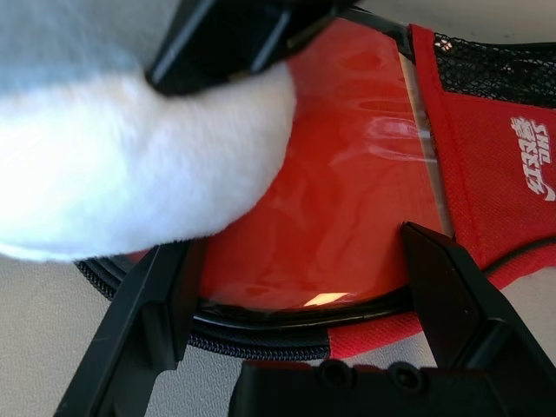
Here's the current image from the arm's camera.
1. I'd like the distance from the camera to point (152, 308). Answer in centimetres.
~7.6cm
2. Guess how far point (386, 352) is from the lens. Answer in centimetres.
~12.7cm
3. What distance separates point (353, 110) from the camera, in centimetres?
~14.5cm
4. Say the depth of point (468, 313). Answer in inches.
~3.2in
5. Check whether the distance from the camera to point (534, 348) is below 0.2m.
yes
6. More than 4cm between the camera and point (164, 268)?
yes
